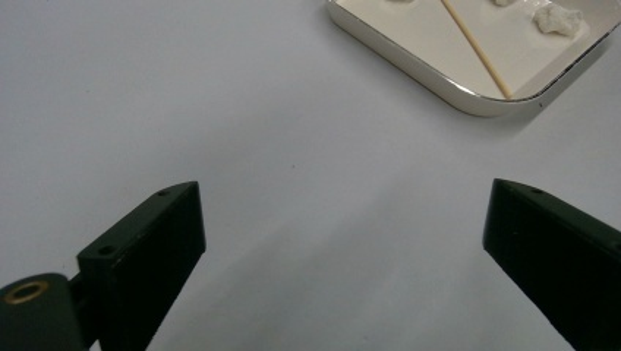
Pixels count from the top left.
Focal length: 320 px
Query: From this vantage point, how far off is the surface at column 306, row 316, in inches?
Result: 4.7
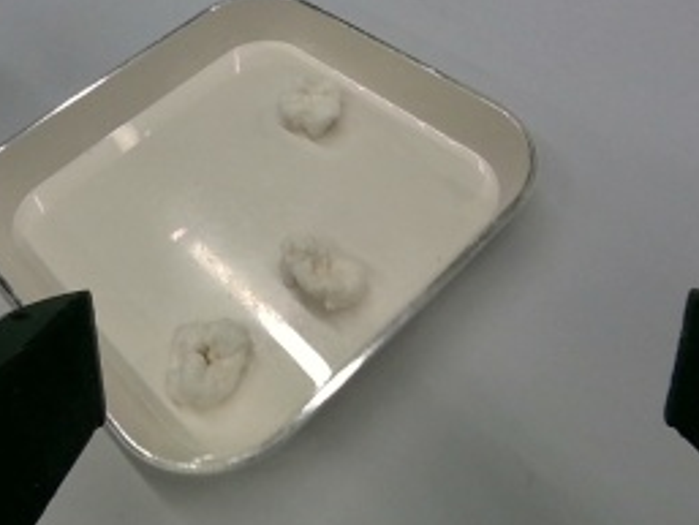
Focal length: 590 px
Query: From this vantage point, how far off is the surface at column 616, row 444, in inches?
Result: 6.0
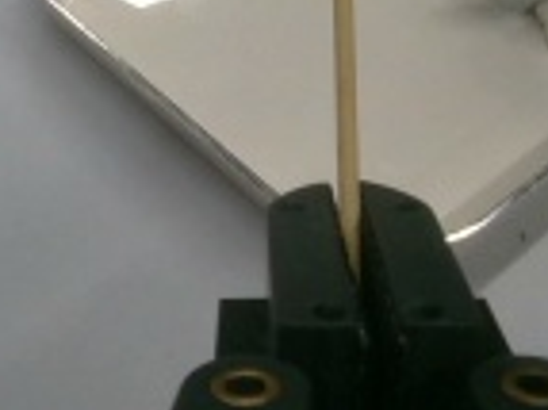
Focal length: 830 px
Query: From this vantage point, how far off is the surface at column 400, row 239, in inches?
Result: 3.6
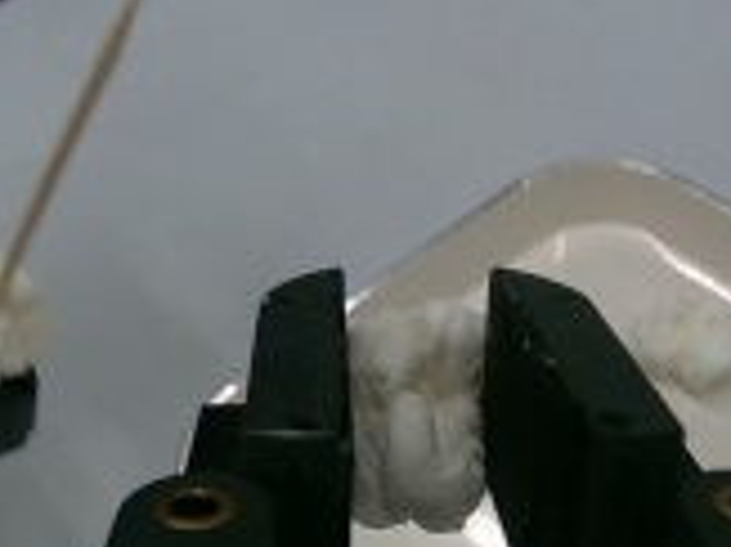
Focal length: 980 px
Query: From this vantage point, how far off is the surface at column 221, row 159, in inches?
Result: 13.8
